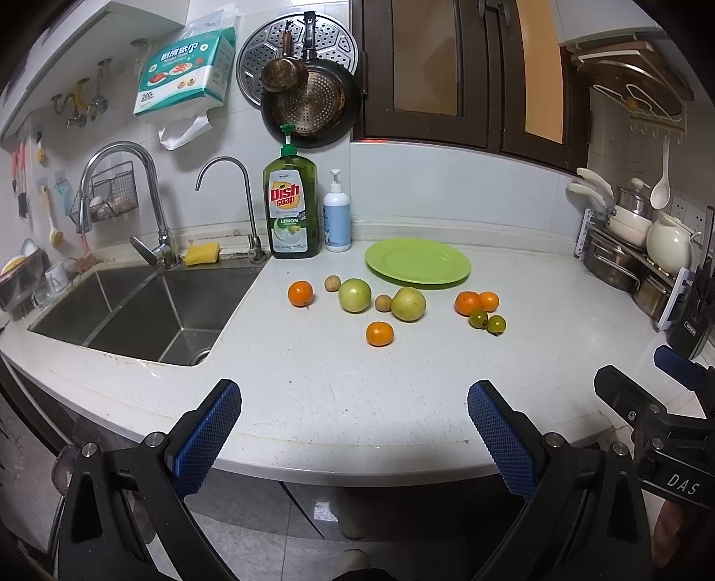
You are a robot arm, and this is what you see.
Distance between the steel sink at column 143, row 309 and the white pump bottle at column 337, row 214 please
about 53.9 centimetres
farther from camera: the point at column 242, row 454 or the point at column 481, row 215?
the point at column 481, row 215
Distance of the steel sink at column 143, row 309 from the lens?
about 54.8 centimetres
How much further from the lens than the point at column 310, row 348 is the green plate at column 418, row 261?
about 21.9 centimetres
